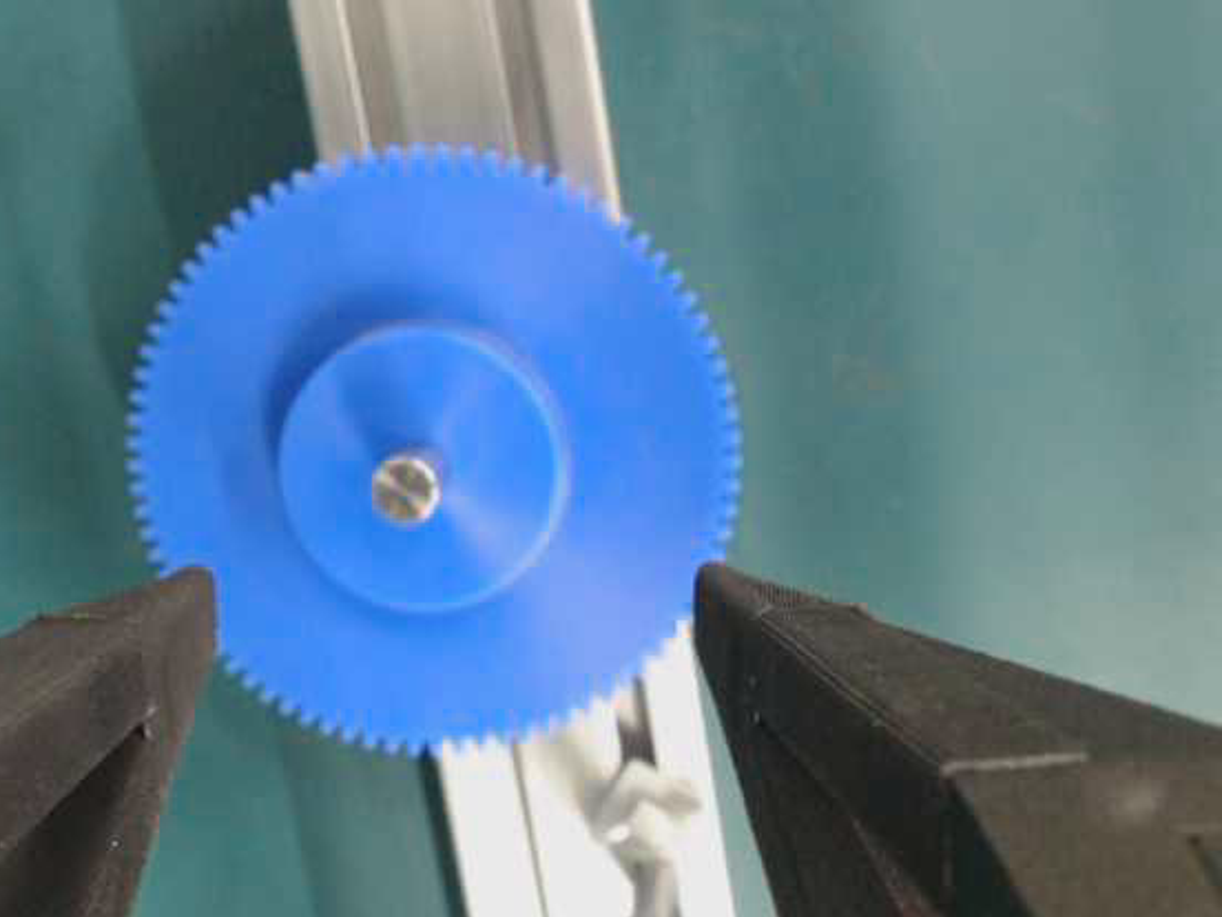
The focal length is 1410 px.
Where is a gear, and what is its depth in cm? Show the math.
Location: (437, 430)
Edges: (256, 197), (611, 689)
Apparent size = √((611 − 256)² + (689 − 197)²) = 607 px
True size ≈ 12.2 cm
Distance from the camera = focal length × true size ÷ apparent size = 1410 × 12.2 ÷ 607 = 28.3 cm
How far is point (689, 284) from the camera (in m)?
0.33
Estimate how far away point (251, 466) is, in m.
0.29
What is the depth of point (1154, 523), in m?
0.33
